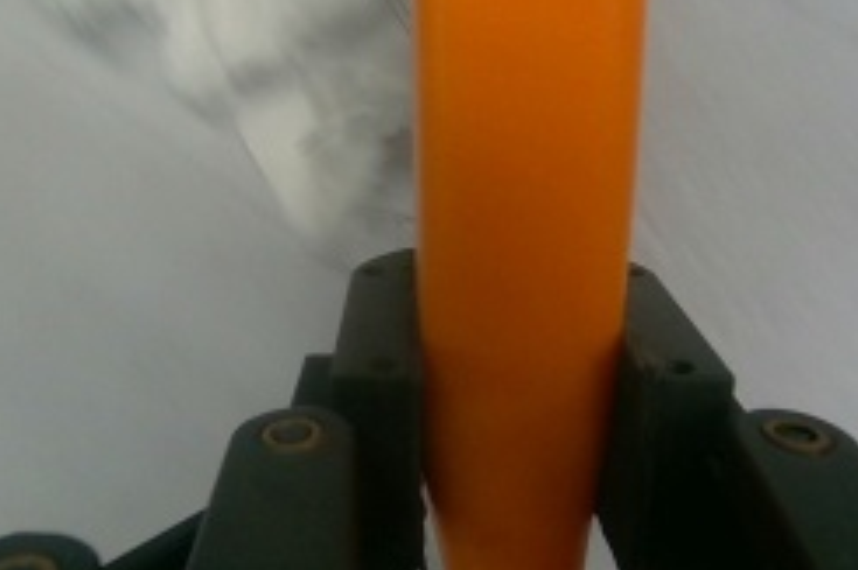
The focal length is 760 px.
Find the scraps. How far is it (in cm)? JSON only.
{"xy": [288, 82], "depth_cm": 16.0}
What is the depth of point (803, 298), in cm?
14.5
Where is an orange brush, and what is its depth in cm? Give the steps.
Location: (530, 148)
Endpoints: (418, 272), (625, 272)
Size in pixels = 625 - 418 = 207 px
Real size ≈ 2.2 cm
Distance = focal length × real size / size in pixels = 760 × 2.2 / 207 = 8.1 cm
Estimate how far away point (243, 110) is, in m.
0.16
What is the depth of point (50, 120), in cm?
16.9
